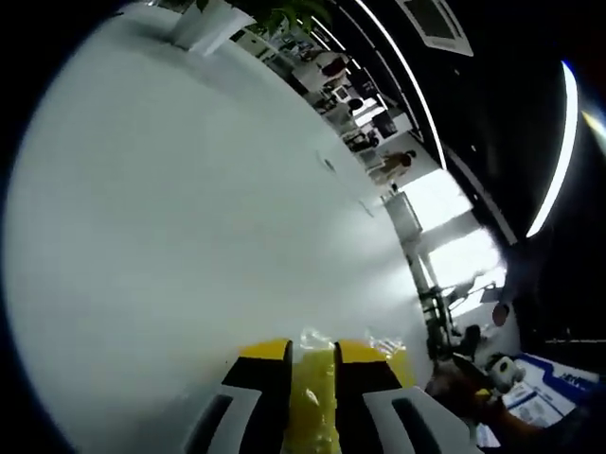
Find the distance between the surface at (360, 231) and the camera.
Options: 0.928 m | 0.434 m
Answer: 0.434 m
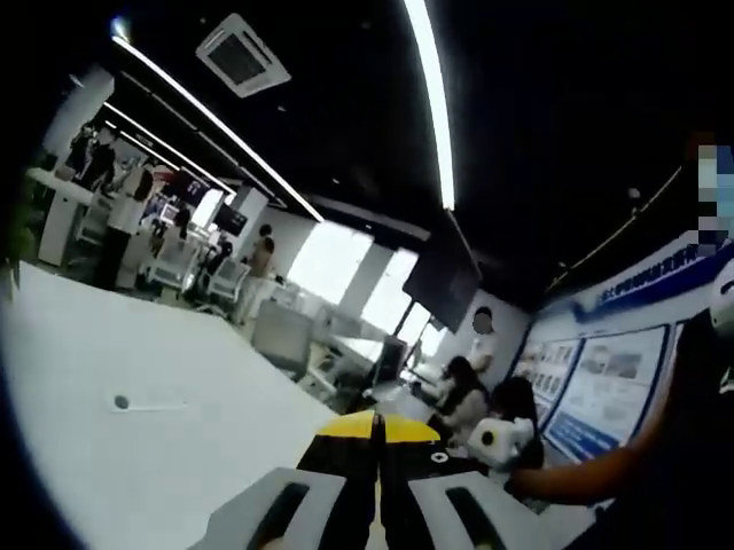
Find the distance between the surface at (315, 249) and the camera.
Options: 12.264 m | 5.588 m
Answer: 5.588 m
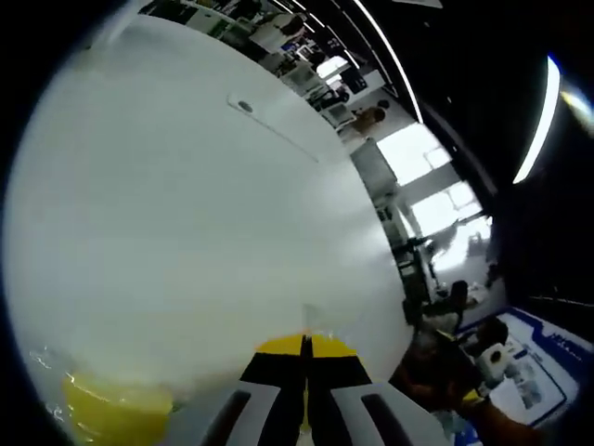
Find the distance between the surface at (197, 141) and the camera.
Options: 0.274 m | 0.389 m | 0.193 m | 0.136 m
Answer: 0.193 m
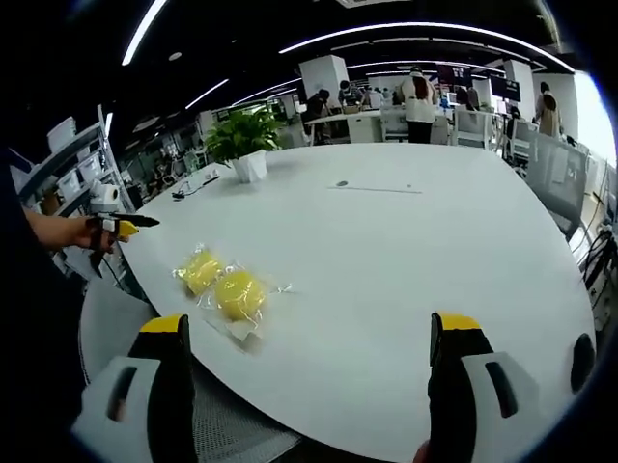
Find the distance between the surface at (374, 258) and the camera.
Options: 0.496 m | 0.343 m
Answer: 0.343 m
